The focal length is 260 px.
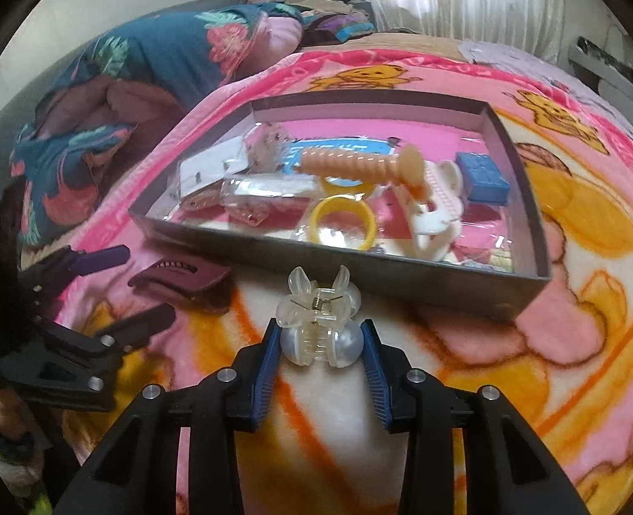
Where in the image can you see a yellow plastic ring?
(342, 222)

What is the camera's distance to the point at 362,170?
0.438 ft

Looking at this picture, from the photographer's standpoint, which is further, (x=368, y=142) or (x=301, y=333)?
(x=368, y=142)

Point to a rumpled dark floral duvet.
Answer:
(155,50)

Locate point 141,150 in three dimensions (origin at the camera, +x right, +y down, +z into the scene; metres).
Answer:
(-0.413, -0.253, 0.463)

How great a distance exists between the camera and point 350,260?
0.110 meters

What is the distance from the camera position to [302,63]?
18.42 inches

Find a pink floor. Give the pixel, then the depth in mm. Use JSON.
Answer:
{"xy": [407, 276], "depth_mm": 105}

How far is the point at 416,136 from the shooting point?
221 mm

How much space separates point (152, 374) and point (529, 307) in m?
0.229

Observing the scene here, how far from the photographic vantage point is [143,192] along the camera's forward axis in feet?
0.656

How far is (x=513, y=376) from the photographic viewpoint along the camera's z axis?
8.9cm

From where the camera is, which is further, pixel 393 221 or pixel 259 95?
pixel 259 95

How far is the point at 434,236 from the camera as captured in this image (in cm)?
12.0

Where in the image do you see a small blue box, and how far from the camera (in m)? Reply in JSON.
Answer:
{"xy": [482, 181], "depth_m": 0.130}

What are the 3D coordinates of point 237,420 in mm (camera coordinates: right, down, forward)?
(-23, 47, 61)

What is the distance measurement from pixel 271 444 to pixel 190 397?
0.049 meters

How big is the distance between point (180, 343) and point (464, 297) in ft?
0.519

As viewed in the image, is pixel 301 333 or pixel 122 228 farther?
pixel 122 228

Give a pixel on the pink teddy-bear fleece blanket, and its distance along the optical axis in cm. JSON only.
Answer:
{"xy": [469, 347], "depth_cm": 10.5}

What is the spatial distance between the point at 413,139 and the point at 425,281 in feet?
0.580

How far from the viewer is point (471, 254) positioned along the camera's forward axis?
132mm

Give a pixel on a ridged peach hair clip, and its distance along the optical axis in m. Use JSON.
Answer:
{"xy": [357, 164], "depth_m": 0.134}
